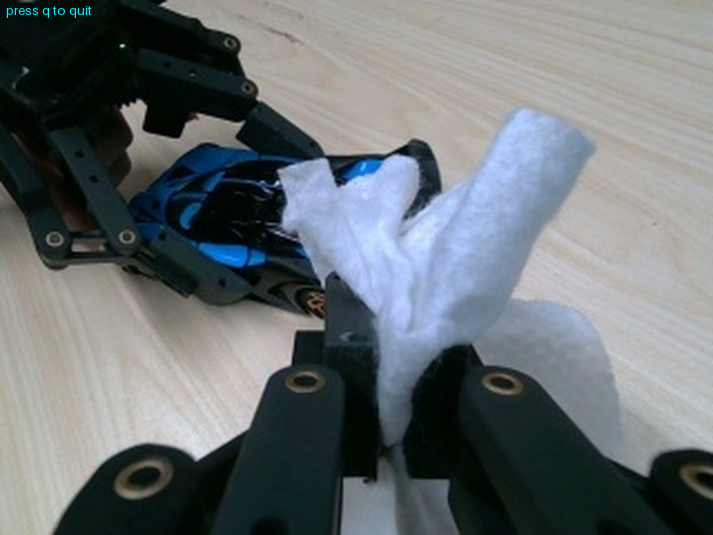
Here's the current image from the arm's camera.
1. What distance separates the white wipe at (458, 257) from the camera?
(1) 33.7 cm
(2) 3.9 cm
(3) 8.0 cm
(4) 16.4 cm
3
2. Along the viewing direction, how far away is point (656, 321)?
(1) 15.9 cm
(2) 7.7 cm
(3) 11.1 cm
1
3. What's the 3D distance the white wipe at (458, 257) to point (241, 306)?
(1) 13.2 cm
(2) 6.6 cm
1
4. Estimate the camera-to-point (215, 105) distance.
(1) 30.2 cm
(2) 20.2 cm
2
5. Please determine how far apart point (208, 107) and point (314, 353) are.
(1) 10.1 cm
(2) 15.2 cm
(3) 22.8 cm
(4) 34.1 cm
2
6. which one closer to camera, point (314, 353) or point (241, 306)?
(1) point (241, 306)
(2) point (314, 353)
2
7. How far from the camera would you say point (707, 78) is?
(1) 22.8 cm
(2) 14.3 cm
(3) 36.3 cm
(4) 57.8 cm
1
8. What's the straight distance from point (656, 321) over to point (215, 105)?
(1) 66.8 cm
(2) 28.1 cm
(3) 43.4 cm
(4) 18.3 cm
4
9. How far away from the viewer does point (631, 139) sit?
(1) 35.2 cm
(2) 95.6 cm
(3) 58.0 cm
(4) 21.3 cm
4
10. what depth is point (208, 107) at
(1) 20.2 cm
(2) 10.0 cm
1
